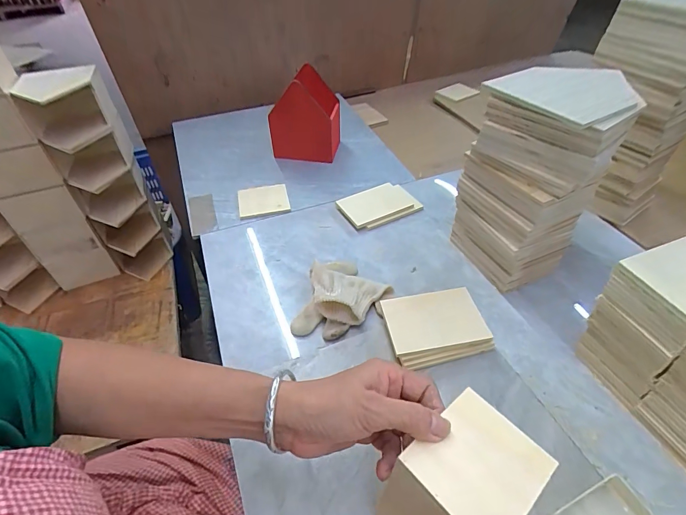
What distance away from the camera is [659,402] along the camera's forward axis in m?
0.357

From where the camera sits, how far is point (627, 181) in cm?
54.0

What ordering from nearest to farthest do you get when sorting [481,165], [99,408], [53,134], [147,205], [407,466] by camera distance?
[407,466], [99,408], [481,165], [53,134], [147,205]

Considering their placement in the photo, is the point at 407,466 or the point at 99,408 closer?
the point at 407,466

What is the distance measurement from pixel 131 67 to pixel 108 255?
0.397m

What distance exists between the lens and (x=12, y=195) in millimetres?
687

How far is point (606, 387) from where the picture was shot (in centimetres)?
40.5

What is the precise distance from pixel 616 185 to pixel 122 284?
3.132 ft

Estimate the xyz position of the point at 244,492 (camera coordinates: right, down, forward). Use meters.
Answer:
(-0.088, 0.210, 0.339)

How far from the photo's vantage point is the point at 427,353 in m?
0.408

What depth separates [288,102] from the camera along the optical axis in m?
0.665

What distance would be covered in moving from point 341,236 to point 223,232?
7.43 inches

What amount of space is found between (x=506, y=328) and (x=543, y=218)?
0.460 ft

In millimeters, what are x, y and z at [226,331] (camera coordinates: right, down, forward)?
(-143, 91, 466)

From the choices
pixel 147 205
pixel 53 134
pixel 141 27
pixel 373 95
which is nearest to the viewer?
pixel 53 134

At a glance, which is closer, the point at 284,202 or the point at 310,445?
the point at 310,445

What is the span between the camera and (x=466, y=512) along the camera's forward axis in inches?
9.09

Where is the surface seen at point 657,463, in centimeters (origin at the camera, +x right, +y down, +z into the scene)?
(29.3, 19.2, 35.4)

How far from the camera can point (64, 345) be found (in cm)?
29.8

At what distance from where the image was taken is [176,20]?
2.450 ft

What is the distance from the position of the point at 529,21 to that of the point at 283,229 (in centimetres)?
126.7

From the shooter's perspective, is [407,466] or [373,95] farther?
[373,95]

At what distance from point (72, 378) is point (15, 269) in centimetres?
68.0
